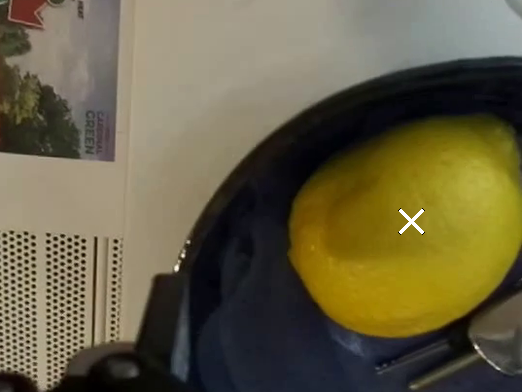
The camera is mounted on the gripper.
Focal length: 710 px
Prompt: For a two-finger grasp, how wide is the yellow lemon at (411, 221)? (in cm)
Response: 6.8 centimetres.

